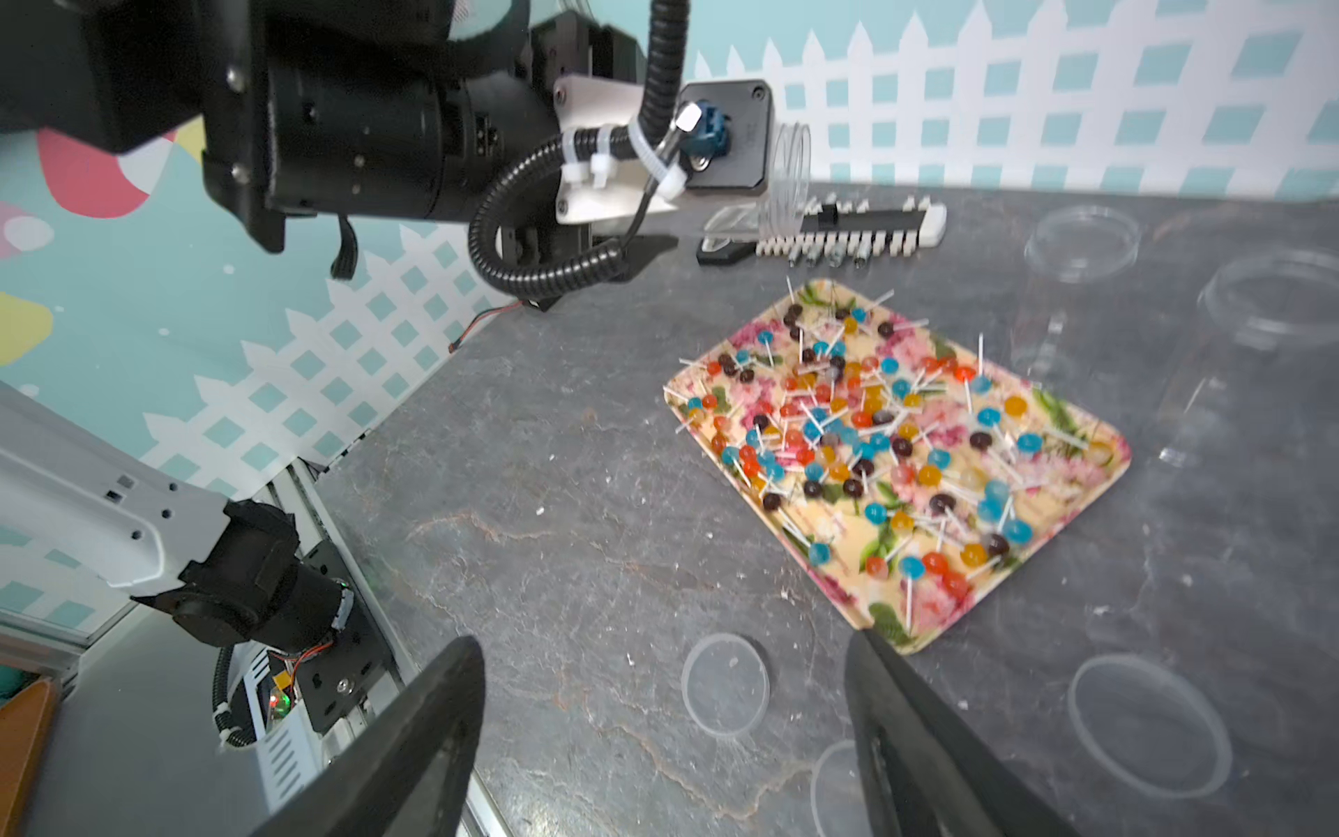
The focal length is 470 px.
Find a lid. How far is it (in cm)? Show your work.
Location: (1151, 727)
Edge pixels: (1120, 777), (1180, 677)
Size in pixels = √((1180 - 1120)² + (777 - 677)²) = 117 px
True size ≈ 5.9 cm
Distance = focal length × true size / size in pixels = 470 × 5.9 / 117 = 23.7 cm
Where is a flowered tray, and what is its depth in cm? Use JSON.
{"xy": [913, 466], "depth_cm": 34.8}
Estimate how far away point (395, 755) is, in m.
0.067
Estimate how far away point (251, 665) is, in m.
0.439
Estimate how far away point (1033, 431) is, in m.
0.336
